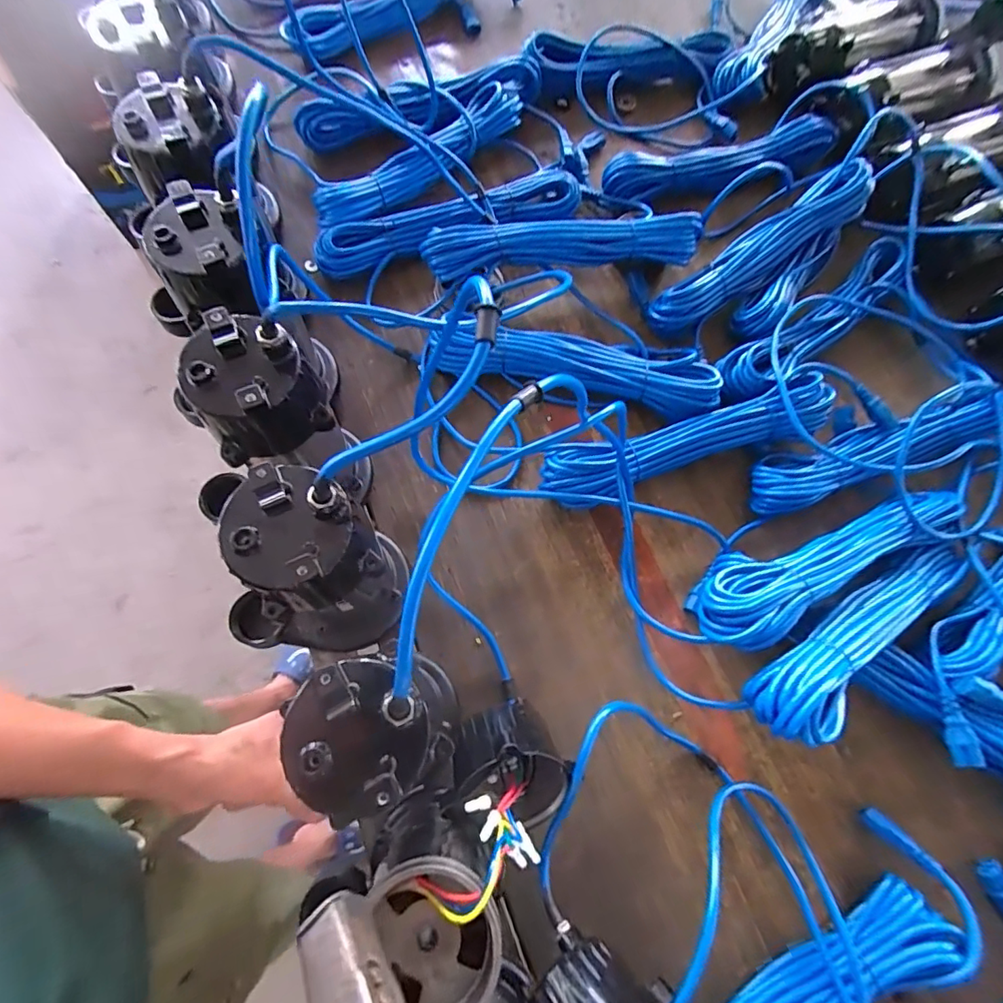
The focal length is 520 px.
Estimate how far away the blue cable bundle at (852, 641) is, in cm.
50.5
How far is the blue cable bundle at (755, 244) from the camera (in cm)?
67.0
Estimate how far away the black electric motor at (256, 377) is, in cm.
39.2
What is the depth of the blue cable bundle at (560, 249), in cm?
64.9
